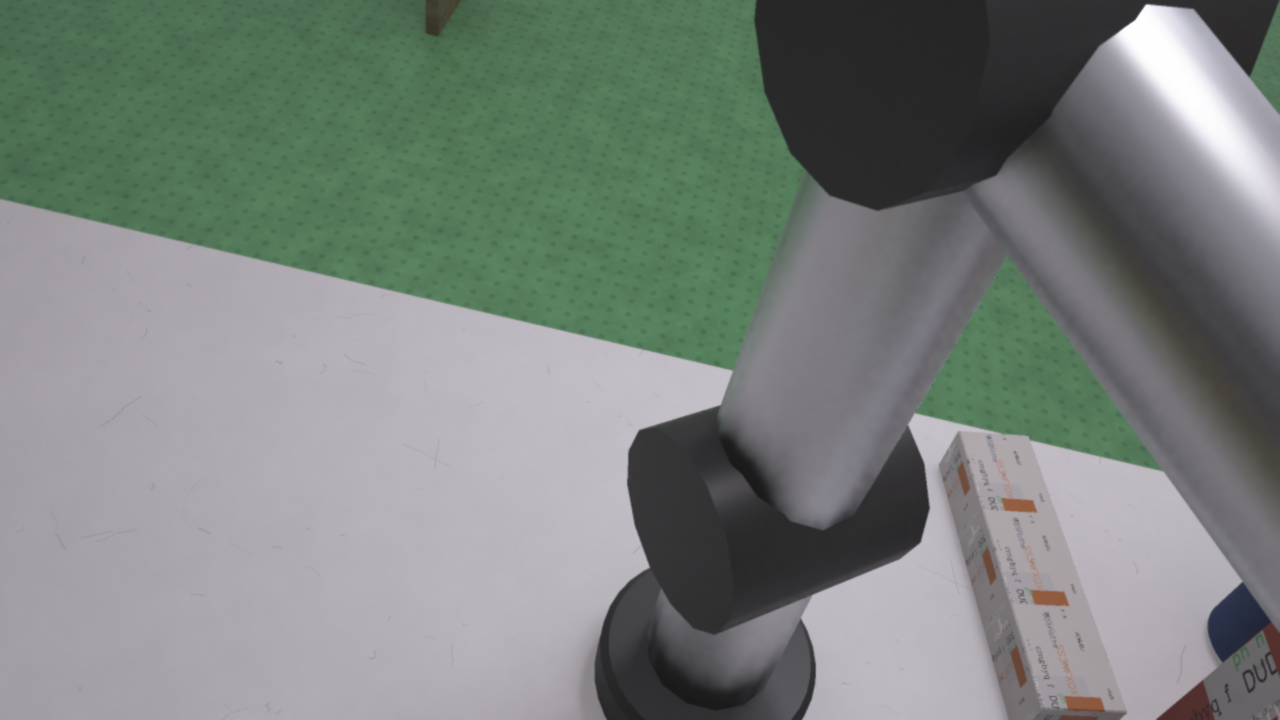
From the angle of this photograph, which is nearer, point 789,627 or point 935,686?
point 789,627

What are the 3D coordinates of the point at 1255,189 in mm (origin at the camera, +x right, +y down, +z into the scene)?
(131, -36, 221)

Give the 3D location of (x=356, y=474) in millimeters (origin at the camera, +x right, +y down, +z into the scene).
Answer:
(-169, 68, 619)

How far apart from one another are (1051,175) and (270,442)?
0.510 m

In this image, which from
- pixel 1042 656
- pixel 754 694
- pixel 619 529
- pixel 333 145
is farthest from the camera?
pixel 333 145

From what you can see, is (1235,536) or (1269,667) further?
(1269,667)

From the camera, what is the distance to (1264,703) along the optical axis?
1.588ft

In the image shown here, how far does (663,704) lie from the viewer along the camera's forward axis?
1.678 ft

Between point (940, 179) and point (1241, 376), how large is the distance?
76mm

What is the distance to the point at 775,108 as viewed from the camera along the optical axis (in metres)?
0.286

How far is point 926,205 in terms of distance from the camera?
0.276 m

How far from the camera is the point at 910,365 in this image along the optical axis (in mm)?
325

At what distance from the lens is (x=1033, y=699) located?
54.7 centimetres

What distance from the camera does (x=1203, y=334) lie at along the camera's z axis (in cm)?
22.3

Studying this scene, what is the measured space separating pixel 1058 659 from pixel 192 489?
492 millimetres

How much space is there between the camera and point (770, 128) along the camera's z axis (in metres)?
2.368

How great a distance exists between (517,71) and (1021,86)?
89.17 inches
